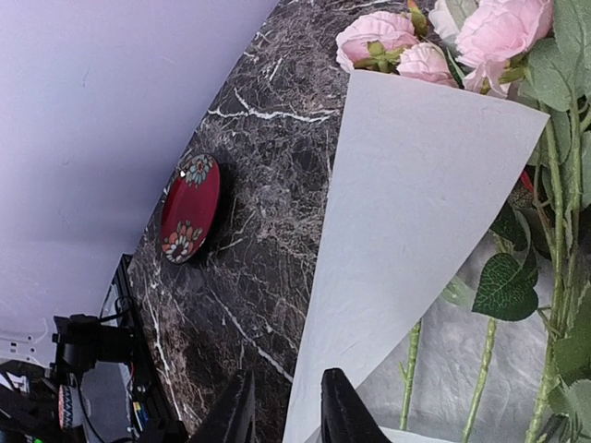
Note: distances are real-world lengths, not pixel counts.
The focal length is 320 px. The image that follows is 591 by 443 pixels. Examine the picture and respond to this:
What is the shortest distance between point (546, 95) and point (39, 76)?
611 mm

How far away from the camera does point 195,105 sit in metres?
0.53

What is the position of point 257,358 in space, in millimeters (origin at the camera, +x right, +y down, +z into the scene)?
(-29, 132, 287)

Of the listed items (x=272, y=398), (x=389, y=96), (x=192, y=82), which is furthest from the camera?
(x=192, y=82)

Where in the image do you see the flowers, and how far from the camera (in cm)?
(489, 37), 10.3 cm

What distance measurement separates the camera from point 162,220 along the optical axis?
46.5cm

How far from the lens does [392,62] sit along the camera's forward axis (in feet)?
0.66

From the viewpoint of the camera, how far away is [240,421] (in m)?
0.07

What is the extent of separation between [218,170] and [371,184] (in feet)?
0.82

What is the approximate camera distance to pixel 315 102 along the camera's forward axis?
1.076ft

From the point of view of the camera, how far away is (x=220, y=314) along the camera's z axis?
1.121 ft

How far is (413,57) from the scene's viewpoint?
0.595 ft

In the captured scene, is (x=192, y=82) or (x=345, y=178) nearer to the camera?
(x=345, y=178)

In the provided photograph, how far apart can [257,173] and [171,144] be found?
27.1 centimetres

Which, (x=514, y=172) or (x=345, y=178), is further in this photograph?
(x=345, y=178)

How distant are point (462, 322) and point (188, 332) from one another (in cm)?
32.1

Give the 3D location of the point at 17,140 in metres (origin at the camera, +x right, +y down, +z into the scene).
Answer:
(-0.463, -0.140, 0.393)

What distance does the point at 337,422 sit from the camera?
0.223 ft
